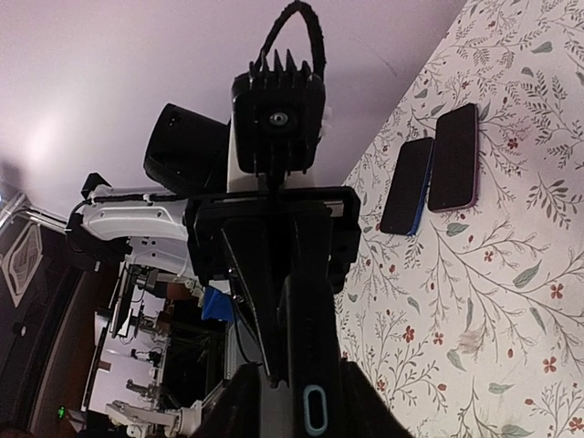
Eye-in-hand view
Query: How much farther into the scene does the point at (93,96) lie than the point at (291,151)?
[A] 68.7 cm [B] 36.4 cm
Result: [B] 36.4 cm
Query: How much farther into the scene does the point at (69,161) lie than the point at (296,157)?
[A] 44.1 cm [B] 138.9 cm [C] 78.2 cm [D] 246.5 cm
Result: [A] 44.1 cm
Query: How much farther into the scene does the point at (168,268) lie than the point at (456,109)?
[A] 4.0 cm [B] 8.7 cm
Result: [B] 8.7 cm
